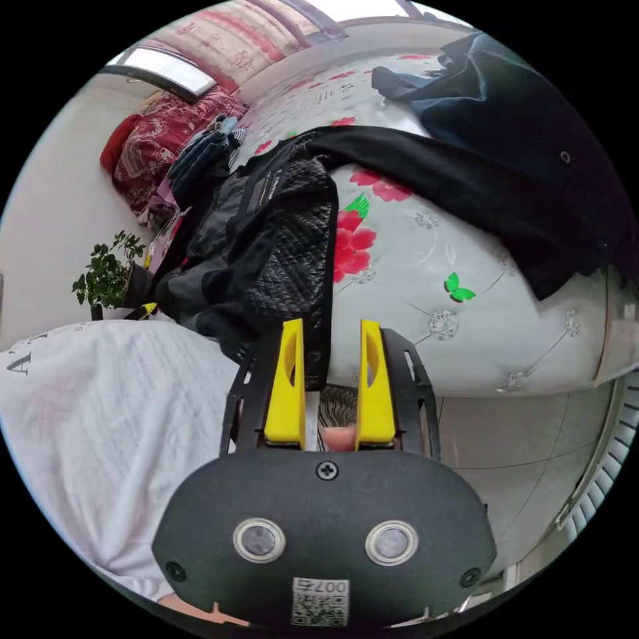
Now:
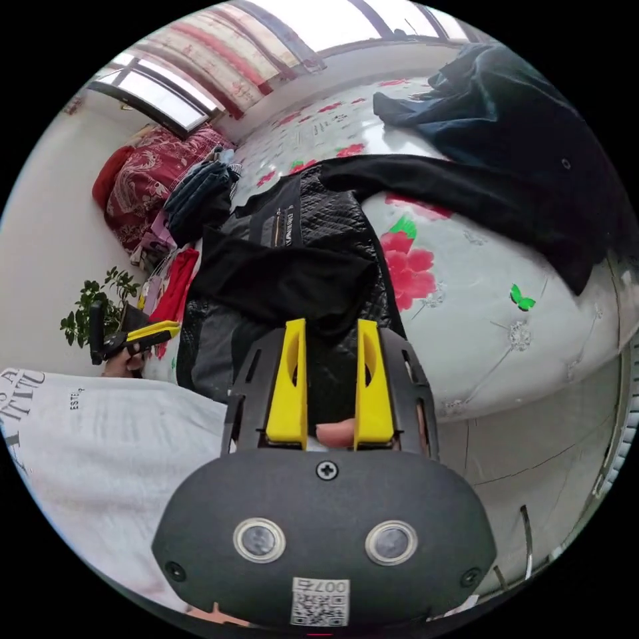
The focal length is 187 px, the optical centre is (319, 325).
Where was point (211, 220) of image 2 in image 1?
[211, 184]
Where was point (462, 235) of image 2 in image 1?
[413, 217]
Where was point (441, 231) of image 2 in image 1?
[392, 211]
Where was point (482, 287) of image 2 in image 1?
[416, 270]
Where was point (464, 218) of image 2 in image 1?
[424, 200]
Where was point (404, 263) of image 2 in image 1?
[348, 241]
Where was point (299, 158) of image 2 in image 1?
[294, 128]
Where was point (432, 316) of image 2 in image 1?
[357, 292]
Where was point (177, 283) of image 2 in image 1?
[178, 245]
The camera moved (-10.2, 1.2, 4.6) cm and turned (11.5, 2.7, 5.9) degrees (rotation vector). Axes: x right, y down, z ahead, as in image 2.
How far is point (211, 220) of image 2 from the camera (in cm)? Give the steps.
In image 1: (211, 184)
Lens distortion: too large to triangulate
Depth by eye ≈ 59.2 cm
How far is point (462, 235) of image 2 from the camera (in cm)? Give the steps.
In image 1: (413, 217)
Lens distortion: too large to triangulate
Depth by eye ≈ 21.1 cm
